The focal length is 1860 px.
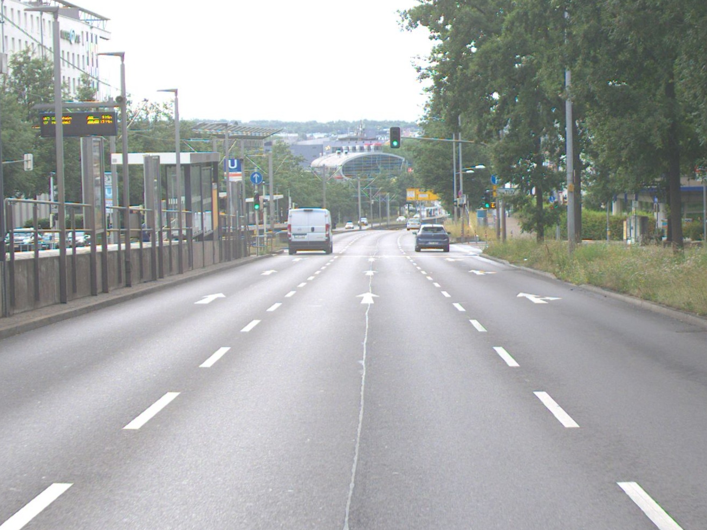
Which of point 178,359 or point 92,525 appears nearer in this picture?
point 92,525

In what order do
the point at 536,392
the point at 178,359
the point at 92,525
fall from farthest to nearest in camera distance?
the point at 178,359, the point at 536,392, the point at 92,525

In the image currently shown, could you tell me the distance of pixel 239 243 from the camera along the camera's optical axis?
64814 millimetres

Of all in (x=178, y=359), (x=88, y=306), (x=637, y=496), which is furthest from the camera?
(x=88, y=306)

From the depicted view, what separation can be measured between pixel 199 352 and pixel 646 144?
57.0 ft

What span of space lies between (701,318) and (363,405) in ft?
43.0

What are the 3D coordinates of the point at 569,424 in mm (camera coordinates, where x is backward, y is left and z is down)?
(-14383, -1677, 1232)

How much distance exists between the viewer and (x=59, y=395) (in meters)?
16.7

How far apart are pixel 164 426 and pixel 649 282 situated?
2169 cm

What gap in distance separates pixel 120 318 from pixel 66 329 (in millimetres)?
3019

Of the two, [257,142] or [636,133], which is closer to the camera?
[636,133]

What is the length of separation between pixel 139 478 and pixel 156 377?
7.23 metres

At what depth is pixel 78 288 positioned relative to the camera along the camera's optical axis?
3226 centimetres

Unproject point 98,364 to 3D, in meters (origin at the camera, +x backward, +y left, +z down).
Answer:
(-19.99, 2.74, 1.06)

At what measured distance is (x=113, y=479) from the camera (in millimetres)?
11342

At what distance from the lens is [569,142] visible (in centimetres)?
5994

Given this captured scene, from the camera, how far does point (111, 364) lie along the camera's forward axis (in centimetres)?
1998

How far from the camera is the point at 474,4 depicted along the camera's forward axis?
6127cm

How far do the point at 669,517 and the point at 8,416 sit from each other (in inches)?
263

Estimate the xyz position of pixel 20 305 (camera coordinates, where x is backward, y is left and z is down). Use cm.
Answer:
(-2728, 488, 59)

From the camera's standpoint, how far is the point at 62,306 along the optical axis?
98.3 feet

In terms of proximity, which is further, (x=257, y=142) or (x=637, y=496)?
(x=257, y=142)

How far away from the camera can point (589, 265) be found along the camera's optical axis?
158 feet
